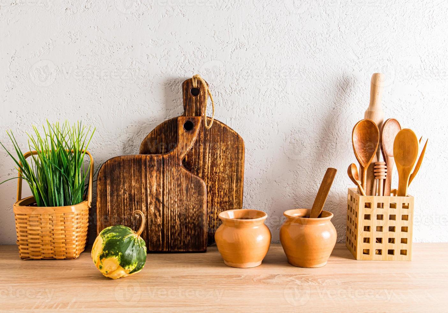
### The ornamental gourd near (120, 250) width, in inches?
Approximately 3.4 in.

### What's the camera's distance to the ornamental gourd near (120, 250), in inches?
It's 27.2 in away.

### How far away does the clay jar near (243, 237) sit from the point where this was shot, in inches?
Somewhere near 28.9 in.

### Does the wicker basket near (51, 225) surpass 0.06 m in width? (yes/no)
yes

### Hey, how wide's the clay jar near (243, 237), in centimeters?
I'd put it at 9.9 cm.

